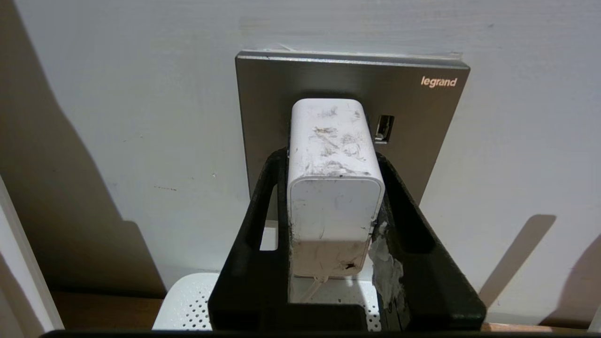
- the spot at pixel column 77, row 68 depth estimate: 138 mm
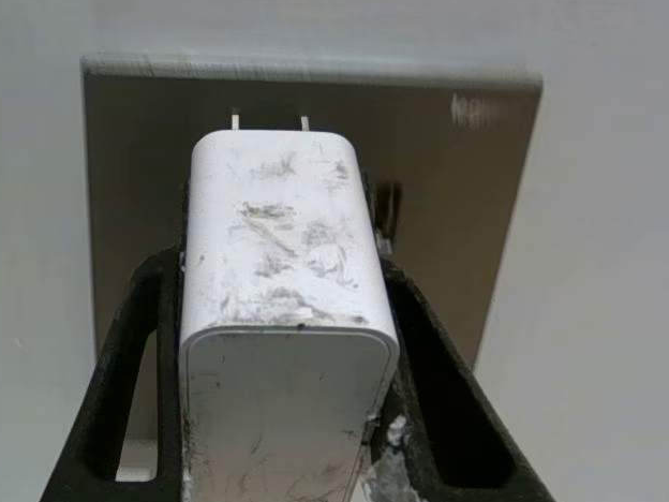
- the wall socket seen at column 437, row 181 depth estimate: 151 mm
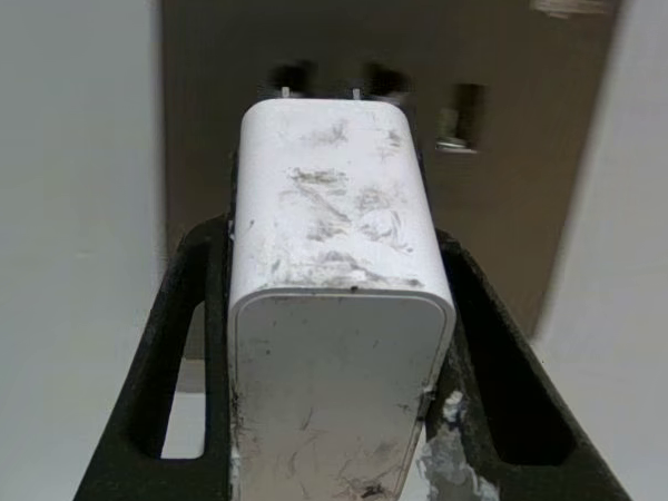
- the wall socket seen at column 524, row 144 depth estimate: 156 mm
